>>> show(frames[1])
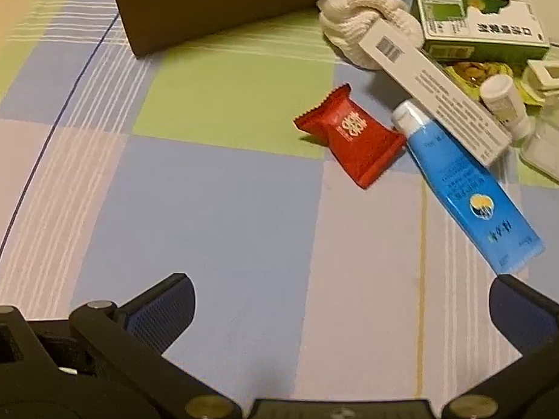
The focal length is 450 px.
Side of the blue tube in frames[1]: right.
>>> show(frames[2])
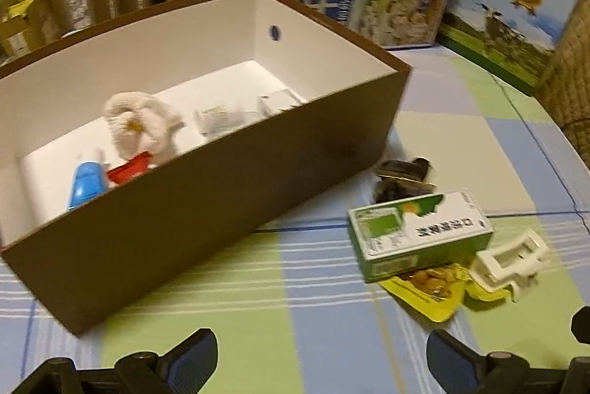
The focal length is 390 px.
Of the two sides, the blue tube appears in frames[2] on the left.
